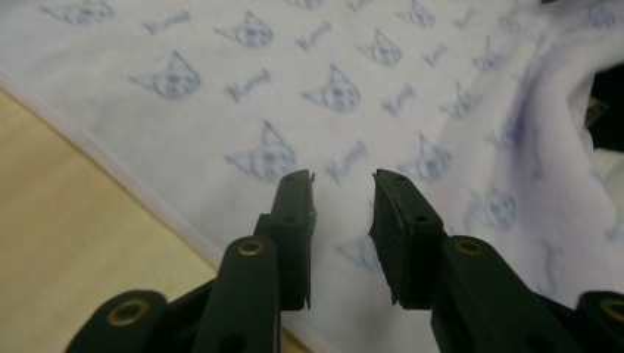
| the towel seen at (221, 88) distance from viewpoint (cm) | 16.5 |
| distance from camera to the point at (377, 16) (cm) | 23.5 |
| farther from camera (the point at (228, 272) vs the point at (69, 44)) | point at (69, 44) |
